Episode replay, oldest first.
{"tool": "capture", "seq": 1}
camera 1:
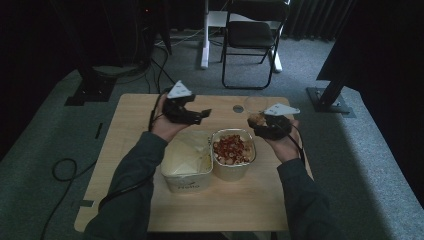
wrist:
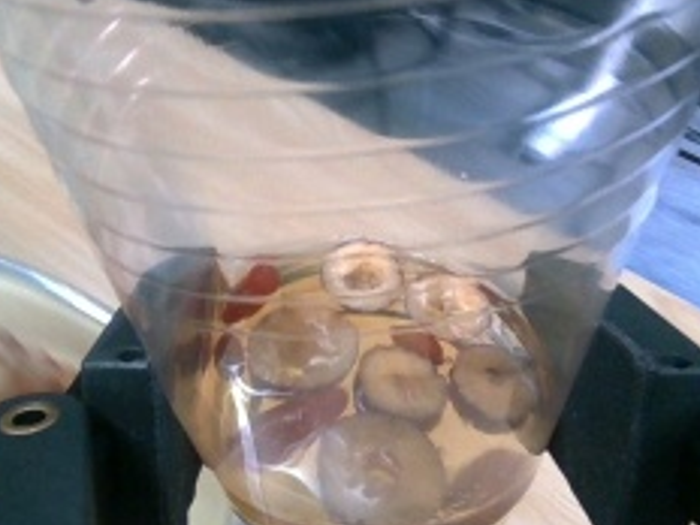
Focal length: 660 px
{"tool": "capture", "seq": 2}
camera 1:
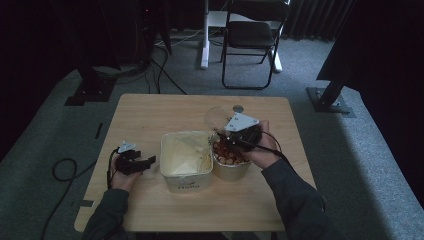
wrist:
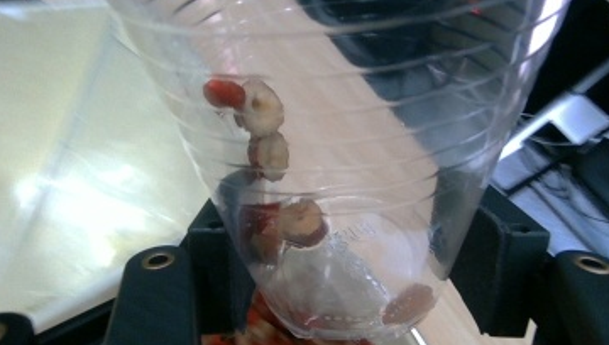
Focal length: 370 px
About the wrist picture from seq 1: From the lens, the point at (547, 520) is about 0.298 m away.
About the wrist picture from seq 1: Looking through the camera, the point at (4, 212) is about 0.362 m away.
